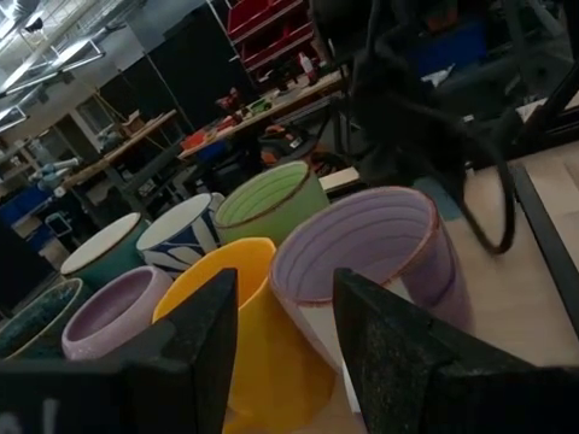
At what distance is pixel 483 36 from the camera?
2.73 meters

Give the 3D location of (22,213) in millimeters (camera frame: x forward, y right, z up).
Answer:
(4096, -2983, 34)

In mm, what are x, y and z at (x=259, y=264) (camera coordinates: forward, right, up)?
(250, -20, -31)

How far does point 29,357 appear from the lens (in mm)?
255

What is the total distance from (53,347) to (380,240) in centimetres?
23.6

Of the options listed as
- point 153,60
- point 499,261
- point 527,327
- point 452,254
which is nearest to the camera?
point 452,254

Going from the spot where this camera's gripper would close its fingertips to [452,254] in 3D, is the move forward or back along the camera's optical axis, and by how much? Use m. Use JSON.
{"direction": "forward", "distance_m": 0.067}

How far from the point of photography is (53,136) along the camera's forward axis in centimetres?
463.6

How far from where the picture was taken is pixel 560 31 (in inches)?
100.83

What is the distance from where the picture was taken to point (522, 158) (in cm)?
62.6

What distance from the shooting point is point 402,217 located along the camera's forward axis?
0.21m

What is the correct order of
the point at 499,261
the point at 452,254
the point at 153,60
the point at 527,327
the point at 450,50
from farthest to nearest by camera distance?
1. the point at 153,60
2. the point at 450,50
3. the point at 499,261
4. the point at 527,327
5. the point at 452,254

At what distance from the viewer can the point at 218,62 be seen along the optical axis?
4.13 meters

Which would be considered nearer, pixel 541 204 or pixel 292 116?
pixel 541 204

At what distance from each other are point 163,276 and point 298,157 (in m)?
2.52

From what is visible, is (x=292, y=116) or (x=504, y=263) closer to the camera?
(x=504, y=263)

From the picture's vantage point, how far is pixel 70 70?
4.67m

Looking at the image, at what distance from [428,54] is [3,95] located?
485.1 cm

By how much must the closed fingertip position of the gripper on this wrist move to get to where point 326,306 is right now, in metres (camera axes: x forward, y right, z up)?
(0.049, 0.014, -0.016)

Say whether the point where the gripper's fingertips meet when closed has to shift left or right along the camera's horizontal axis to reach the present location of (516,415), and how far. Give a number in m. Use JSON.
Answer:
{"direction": "right", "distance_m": 0.025}

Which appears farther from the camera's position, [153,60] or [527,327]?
[153,60]

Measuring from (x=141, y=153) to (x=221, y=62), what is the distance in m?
1.31

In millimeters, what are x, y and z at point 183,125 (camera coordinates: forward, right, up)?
(4349, -1203, 1031)

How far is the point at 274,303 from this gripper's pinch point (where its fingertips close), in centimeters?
10.2

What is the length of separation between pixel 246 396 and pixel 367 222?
0.12 meters

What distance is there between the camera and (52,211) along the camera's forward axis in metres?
4.14

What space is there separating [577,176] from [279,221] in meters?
0.47
